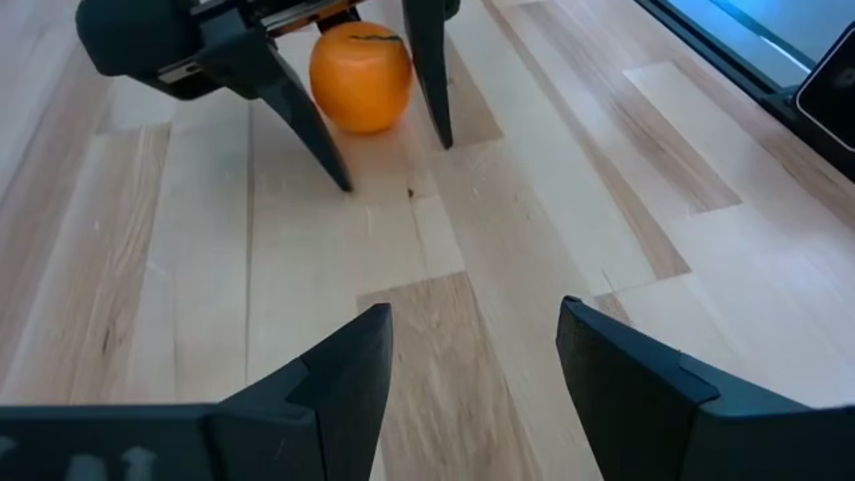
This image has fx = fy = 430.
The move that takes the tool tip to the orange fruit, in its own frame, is 43 millimetres to the left, 64 millimetres up and 119 millimetres forward.
